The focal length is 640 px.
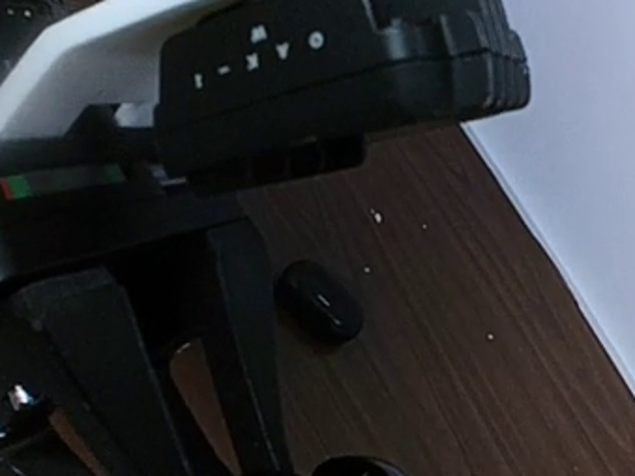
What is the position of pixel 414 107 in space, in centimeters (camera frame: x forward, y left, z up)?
(7.4, -1.1, 1.5)

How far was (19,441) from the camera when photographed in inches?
4.98

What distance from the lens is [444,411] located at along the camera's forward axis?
0.459 meters

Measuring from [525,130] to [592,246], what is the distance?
141 millimetres

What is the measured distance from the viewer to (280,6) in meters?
0.080

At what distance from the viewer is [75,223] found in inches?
4.37

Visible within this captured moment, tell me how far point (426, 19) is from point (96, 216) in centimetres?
7.2

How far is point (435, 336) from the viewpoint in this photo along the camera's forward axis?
0.493 m

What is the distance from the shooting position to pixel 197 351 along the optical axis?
0.398m

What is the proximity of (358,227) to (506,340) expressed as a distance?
162 millimetres

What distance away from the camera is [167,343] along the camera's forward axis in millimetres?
149

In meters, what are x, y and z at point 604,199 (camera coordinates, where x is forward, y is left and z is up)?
(0.580, -0.281, 0.038)

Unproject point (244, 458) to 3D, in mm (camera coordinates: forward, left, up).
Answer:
(136, 17, -48)

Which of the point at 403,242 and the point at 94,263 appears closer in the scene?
the point at 94,263

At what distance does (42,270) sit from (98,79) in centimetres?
3.5

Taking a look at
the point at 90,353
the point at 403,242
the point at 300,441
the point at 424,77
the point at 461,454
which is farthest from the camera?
the point at 403,242

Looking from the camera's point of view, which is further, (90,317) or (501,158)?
(501,158)

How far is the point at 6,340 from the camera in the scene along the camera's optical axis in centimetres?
10.4

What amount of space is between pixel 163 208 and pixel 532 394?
454 millimetres

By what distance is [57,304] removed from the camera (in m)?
0.100

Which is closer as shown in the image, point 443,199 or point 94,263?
point 94,263

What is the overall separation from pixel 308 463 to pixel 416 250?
0.216m

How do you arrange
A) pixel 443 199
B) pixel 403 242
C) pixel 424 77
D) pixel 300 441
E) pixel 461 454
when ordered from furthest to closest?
pixel 443 199
pixel 403 242
pixel 461 454
pixel 300 441
pixel 424 77
